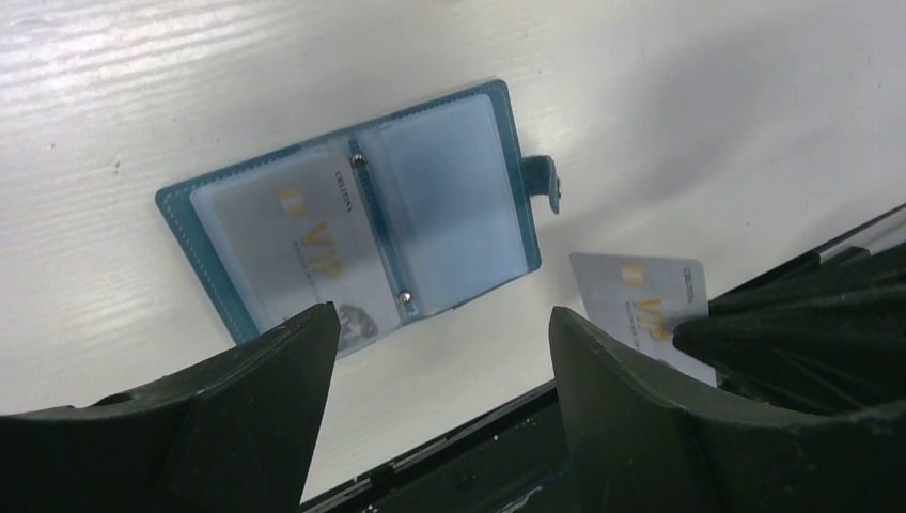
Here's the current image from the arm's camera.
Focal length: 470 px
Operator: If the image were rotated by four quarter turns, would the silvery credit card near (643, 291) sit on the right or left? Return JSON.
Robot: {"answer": "right"}
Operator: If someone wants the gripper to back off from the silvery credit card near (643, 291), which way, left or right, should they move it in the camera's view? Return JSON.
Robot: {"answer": "left"}
